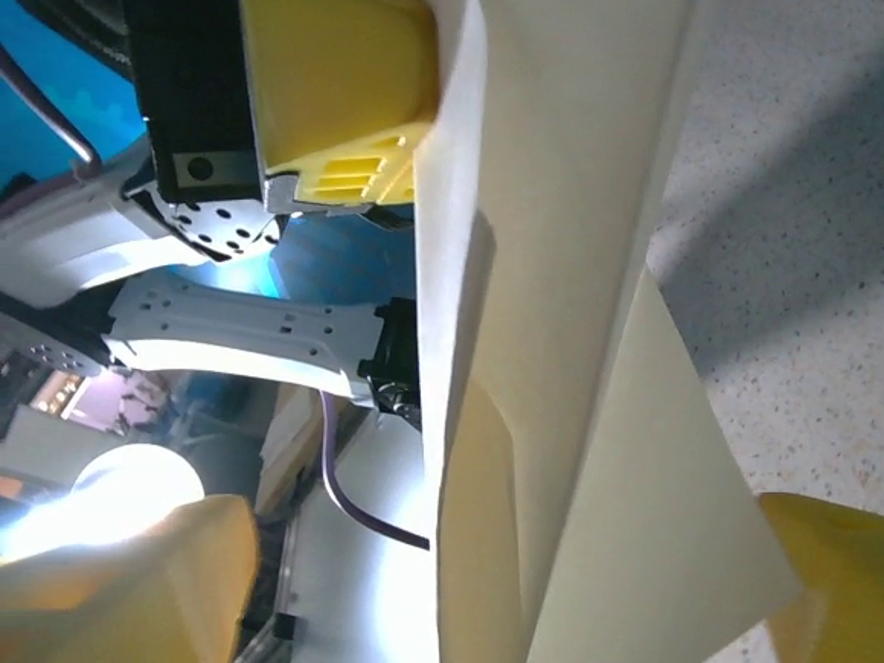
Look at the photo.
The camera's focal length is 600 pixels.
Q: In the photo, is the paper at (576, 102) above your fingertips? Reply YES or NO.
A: YES.
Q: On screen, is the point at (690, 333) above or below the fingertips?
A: Above.
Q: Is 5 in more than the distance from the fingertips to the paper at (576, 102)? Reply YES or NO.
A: YES.
